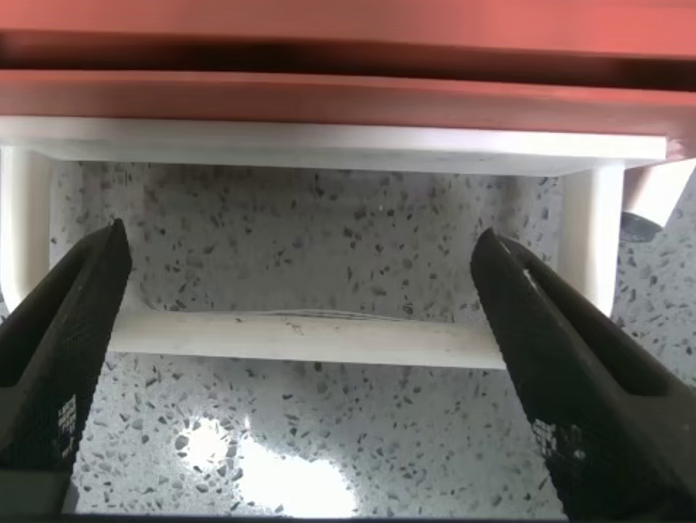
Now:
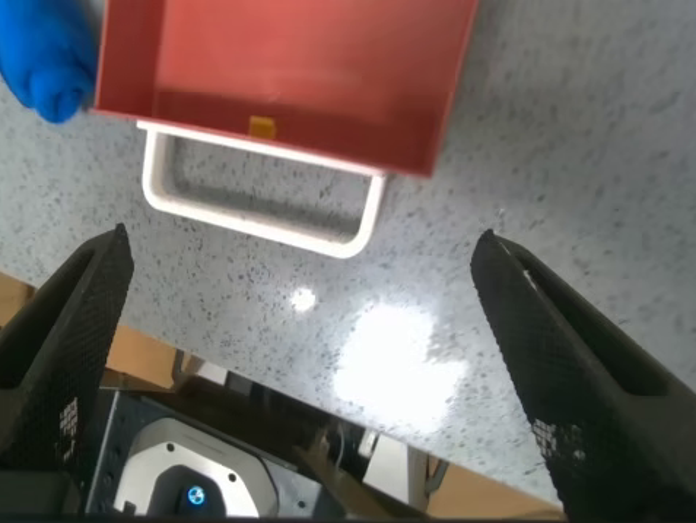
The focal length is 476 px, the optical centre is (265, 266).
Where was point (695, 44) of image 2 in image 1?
out of view
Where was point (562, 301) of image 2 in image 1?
on the gripper
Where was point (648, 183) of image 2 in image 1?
out of view
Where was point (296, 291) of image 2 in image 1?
out of view
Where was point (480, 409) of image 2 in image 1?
out of view
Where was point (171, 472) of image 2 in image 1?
out of view
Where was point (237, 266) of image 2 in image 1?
out of view
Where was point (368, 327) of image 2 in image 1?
out of view
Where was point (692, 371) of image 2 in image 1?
out of view
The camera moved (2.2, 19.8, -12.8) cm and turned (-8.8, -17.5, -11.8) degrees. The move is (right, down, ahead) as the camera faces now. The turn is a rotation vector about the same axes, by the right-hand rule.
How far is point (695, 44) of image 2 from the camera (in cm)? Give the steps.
In image 1: out of view, so can't triangulate
Depth ≈ 22.8 cm
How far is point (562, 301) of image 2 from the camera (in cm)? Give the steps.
In image 1: it moves with the camera, so can't triangulate
Depth ≈ 9.5 cm
